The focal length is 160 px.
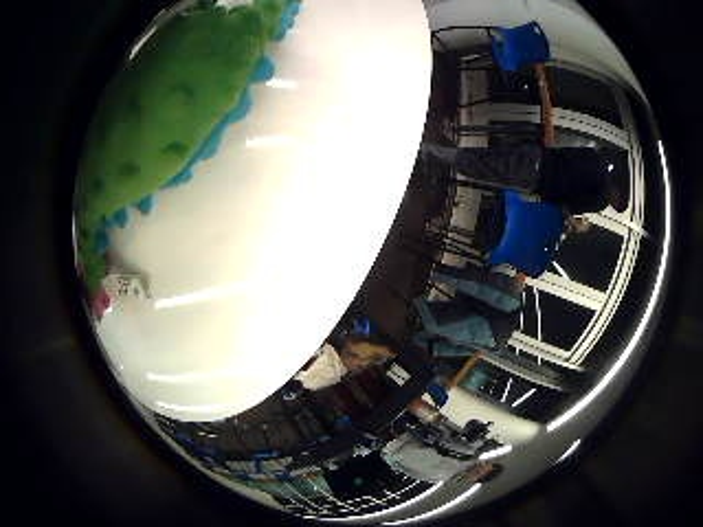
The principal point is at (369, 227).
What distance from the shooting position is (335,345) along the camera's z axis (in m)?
0.888

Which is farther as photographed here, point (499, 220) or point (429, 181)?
point (429, 181)

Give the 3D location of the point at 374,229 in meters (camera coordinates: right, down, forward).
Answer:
(0.003, 0.005, 0.161)

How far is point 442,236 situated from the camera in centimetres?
187.5

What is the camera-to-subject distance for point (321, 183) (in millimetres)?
115

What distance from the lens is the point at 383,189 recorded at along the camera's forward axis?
15.6cm

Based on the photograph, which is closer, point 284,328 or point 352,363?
point 284,328

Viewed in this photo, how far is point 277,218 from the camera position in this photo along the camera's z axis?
0.331 ft

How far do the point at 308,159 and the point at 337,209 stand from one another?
45 mm

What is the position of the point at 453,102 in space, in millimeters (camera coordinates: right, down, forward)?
(1023, -1523, 1582)

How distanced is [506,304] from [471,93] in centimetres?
255.0

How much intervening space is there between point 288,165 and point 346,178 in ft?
0.149

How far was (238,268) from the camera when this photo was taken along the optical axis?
0.089 meters

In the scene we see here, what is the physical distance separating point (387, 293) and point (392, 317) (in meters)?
0.450

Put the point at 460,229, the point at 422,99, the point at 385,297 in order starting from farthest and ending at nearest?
the point at 460,229, the point at 385,297, the point at 422,99

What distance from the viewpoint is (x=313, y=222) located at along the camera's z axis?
11.9 cm

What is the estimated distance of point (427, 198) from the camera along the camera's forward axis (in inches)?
63.09

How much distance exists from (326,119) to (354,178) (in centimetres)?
5.1

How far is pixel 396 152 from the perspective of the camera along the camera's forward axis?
15.4 cm

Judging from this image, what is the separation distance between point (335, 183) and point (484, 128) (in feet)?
6.299

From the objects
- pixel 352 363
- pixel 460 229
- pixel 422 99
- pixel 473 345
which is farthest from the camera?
pixel 460 229

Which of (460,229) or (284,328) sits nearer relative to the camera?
(284,328)

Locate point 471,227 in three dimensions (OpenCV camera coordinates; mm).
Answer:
(1338, 36, 1982)
